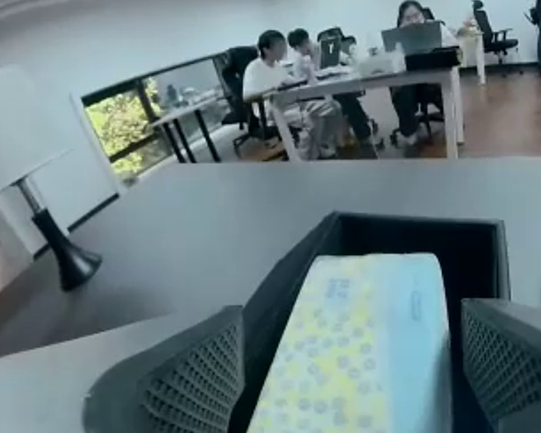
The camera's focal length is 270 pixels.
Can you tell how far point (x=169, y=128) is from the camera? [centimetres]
Close to 343cm.
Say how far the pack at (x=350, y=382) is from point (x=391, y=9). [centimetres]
They're about 473cm apart.
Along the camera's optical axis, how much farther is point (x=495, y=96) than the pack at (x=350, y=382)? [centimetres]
Roughly 195cm farther from the camera.
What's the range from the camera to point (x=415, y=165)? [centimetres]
Depth: 38cm.
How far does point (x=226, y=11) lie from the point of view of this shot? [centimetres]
366cm, roughly.
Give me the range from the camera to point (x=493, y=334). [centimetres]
Roughly 6cm.
